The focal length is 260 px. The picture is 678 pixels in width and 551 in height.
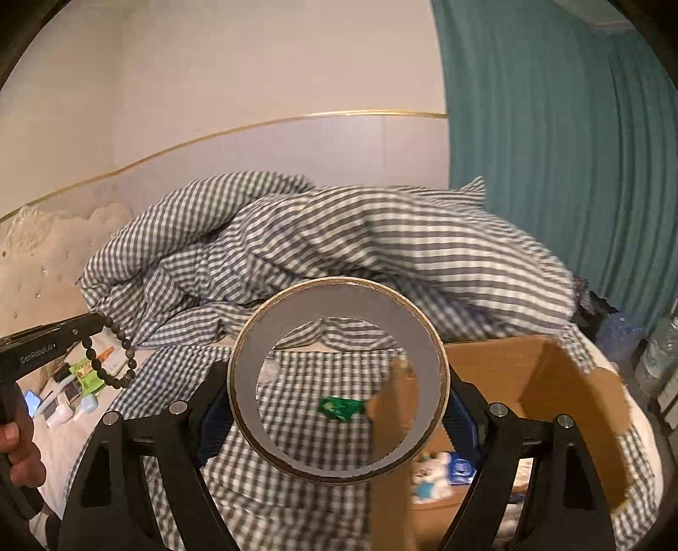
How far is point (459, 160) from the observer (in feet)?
3.856

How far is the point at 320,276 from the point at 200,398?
0.429 metres

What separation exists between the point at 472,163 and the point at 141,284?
1.535m

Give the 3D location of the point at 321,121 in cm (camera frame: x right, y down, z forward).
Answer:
(-8.6, -78.8, 109.6)

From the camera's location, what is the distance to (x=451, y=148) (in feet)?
3.767

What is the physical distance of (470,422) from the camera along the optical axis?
0.220 ft

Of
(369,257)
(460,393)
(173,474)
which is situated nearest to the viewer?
(173,474)

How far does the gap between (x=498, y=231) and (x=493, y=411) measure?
39.2 centimetres

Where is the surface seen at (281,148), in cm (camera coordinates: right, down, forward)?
(-29.1, -68.0, 116.7)

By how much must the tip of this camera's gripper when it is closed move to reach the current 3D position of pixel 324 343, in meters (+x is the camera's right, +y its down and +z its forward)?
(-0.034, 0.094, 0.442)

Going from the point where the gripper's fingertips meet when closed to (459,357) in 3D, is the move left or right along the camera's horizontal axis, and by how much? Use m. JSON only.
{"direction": "right", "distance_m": 0.158}

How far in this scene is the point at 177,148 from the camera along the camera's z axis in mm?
1143

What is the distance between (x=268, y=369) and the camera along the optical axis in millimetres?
478

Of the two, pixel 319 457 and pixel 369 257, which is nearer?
pixel 319 457

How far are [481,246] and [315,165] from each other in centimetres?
107.5

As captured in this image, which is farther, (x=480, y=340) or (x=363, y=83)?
(x=363, y=83)

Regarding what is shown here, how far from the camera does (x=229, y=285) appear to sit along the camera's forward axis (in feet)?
1.807

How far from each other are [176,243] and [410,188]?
29.95 inches

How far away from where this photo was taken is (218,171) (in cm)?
122.0

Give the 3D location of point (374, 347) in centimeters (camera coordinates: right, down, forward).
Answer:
(6.9, 12.5, 51.0)

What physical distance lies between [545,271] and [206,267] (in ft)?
2.240

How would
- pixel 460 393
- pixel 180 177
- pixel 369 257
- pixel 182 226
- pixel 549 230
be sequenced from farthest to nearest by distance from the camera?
pixel 549 230 → pixel 180 177 → pixel 182 226 → pixel 369 257 → pixel 460 393

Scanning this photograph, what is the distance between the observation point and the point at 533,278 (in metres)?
0.308

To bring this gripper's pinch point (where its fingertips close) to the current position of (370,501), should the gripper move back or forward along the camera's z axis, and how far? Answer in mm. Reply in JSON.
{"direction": "forward", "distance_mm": 128}

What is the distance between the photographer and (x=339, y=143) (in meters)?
1.147

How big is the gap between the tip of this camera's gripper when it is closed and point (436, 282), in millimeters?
275

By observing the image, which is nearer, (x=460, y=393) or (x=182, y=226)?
(x=460, y=393)
